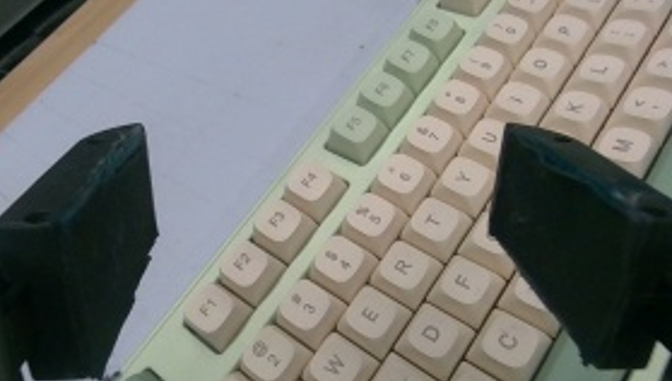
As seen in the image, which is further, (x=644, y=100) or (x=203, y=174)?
(x=203, y=174)

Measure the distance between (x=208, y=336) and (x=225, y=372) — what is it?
1.3 cm

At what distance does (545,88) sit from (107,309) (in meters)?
0.169

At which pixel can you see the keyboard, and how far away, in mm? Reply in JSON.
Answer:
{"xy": [413, 266], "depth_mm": 169}

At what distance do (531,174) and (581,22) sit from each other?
0.444 ft

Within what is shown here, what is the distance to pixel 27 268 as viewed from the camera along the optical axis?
7.1 centimetres

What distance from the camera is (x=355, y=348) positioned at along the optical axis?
0.522ft

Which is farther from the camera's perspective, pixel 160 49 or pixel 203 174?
pixel 160 49

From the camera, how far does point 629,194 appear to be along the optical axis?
81 mm

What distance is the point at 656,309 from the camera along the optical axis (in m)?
0.081

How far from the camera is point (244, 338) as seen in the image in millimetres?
171

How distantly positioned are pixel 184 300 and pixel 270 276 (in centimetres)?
3.5

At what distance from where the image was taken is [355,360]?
157mm

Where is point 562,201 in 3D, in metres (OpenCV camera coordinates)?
(0.038, 0.002, 0.092)

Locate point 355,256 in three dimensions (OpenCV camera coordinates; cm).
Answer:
(0.6, 2.2, 17.2)

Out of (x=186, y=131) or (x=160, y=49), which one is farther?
(x=160, y=49)

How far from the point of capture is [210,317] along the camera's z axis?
0.170m

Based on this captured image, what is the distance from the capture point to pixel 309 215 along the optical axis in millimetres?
189
